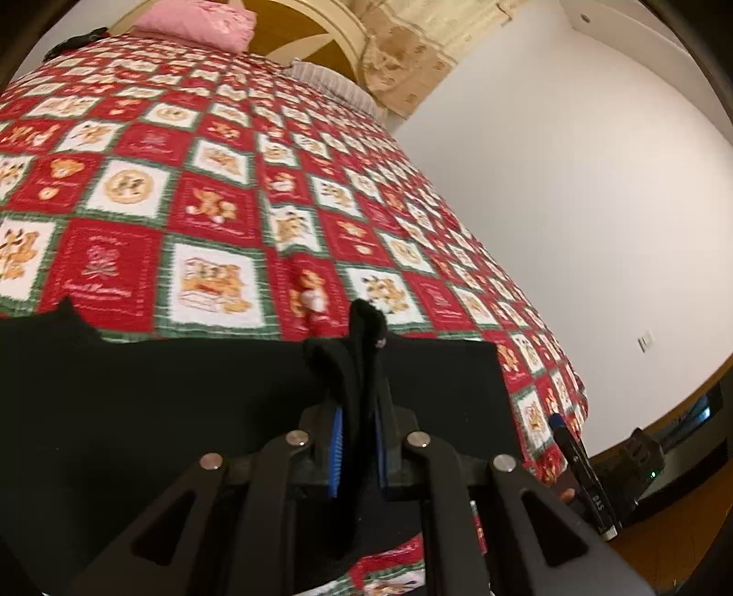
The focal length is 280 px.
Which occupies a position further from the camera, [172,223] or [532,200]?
[532,200]

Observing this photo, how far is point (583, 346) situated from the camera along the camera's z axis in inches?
40.02

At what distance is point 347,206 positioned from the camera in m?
0.396

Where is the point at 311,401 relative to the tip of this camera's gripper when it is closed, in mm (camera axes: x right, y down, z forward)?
(-25, 14, 17)

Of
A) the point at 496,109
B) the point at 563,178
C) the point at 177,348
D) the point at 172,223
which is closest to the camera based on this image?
the point at 177,348

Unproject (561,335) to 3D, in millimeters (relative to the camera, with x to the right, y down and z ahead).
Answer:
(1003, 113, 1113)

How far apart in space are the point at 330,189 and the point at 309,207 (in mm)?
84

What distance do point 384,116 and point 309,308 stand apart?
73.17 inches

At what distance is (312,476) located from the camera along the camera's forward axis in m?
0.067

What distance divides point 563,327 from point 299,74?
1772 mm

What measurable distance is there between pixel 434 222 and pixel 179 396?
2.235 ft

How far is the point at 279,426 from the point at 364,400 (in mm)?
60

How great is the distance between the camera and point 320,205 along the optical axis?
1.149 feet

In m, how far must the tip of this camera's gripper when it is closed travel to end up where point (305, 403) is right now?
0.036

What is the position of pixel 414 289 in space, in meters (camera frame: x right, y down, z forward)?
(0.067, -0.028, 0.332)

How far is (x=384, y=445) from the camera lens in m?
0.078

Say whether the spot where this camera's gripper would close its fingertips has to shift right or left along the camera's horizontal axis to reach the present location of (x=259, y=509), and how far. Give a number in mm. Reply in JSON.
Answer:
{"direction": "left", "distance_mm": 22}

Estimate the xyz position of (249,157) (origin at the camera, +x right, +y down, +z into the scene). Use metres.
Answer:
(-0.147, -0.208, 0.316)

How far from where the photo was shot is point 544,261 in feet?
3.955

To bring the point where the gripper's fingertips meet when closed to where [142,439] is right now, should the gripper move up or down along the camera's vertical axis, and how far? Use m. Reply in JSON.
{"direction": "down", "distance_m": 0.024}

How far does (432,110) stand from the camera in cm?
163.9

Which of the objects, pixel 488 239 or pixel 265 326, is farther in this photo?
pixel 488 239

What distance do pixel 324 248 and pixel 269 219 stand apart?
0.068 meters

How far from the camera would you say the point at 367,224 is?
0.394 metres

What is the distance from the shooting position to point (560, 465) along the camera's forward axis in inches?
11.21

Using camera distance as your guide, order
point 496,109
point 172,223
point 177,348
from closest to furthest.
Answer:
1. point 177,348
2. point 172,223
3. point 496,109

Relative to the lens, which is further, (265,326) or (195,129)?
(195,129)
